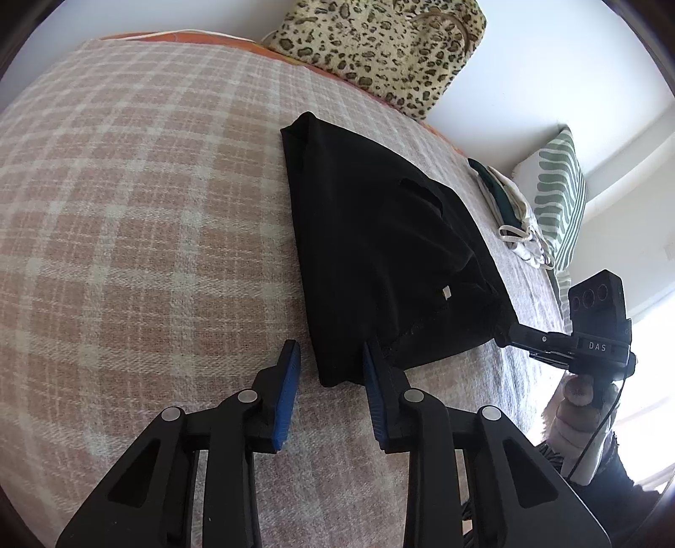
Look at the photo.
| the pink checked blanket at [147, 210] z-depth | 11 cm |
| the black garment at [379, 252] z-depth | 16 cm |
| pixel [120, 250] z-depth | 9 cm |
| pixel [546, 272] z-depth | 59 cm |
